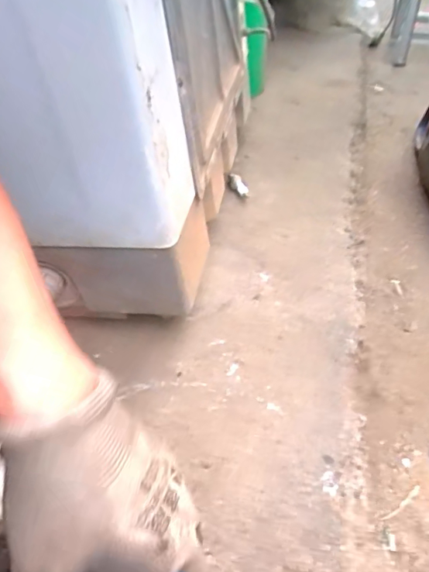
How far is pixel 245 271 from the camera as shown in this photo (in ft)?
2.04

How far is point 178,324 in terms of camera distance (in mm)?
575

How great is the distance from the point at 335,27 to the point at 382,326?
0.88 m

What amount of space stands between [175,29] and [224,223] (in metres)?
0.32

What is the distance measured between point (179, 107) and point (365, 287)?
12.78 inches

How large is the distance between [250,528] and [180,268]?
0.763ft

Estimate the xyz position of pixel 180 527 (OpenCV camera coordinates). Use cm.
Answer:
(-1.6, 11.5, 24.3)

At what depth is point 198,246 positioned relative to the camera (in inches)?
21.69

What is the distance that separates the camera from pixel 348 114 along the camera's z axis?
882mm

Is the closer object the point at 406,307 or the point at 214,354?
the point at 214,354

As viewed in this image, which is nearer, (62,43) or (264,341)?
(62,43)

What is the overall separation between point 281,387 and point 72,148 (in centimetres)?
29.7

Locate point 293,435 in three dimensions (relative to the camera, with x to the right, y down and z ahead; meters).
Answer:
(0.071, 0.134, 0.452)

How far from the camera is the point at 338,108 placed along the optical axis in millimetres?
902

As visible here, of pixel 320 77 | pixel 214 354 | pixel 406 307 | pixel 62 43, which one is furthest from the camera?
pixel 320 77

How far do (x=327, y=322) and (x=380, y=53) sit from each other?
3.780ft

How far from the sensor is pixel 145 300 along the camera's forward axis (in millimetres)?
520

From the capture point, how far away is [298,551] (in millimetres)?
387

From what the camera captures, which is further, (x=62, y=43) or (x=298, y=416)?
(x=298, y=416)

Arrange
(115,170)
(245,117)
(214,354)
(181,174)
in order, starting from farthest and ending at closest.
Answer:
(245,117) → (214,354) → (181,174) → (115,170)

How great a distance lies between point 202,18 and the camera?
53.3 cm

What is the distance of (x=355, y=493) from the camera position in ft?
1.45

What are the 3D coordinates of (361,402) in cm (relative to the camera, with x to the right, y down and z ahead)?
(14.8, 11.7, 50.0)
